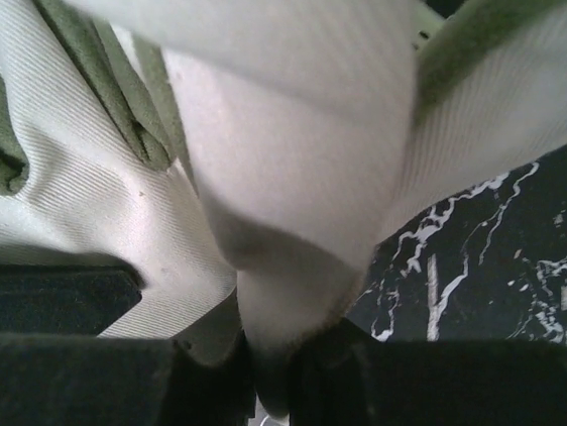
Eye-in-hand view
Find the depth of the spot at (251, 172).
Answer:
6.6 centimeters
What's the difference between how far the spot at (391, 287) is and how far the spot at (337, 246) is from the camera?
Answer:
24.2 centimeters
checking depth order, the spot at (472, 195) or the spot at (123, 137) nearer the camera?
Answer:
The spot at (123, 137)
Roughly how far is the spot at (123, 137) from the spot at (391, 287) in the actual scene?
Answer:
26.5 centimeters
